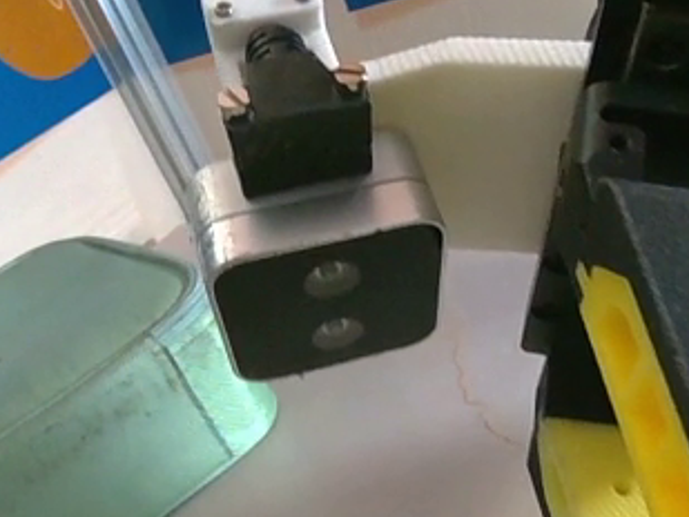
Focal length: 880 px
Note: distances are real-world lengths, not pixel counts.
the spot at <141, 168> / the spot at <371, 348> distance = 754mm
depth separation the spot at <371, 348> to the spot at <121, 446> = 245mm
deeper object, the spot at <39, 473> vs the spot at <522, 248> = the spot at <39, 473>
